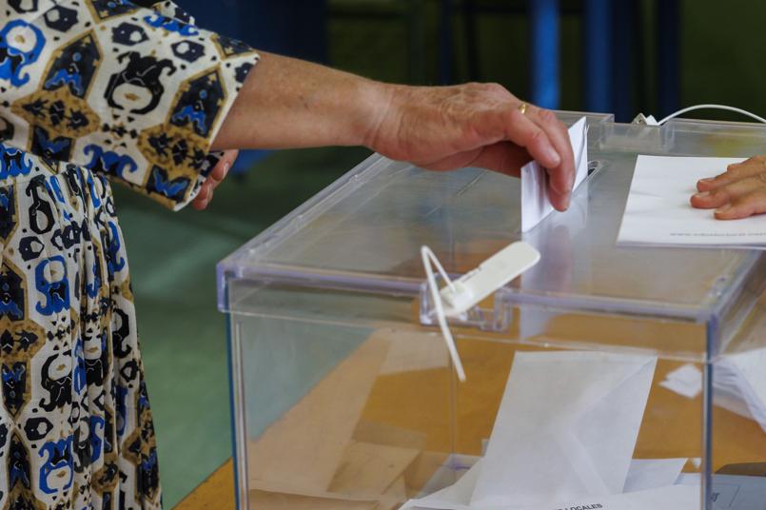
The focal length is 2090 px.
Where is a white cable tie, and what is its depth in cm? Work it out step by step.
Pixel: (440, 306)
Edges: (426, 246), (461, 382)
Size in pixels = √((461 - 426)² + (382 - 246)²) = 140 px
Physical size ≈ 8.5 cm
Distance from the camera = focal length · physical size / size in pixels = 2090 · 8.5 / 140 = 126.9 cm
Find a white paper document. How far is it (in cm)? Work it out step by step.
Pixel: (558, 432)
Edges: (452, 509), (656, 359)
Size in pixels = √((656 - 452)² + (509 - 359)²) = 253 px
Physical size ≈ 17.5 cm
Distance from the camera = focal length · physical size / size in pixels = 2090 · 17.5 / 253 = 144.6 cm
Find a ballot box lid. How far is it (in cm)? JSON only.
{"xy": [487, 222], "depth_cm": 139.4}
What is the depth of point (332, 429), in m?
1.413
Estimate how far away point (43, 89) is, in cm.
133.0
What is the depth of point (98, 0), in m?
1.342
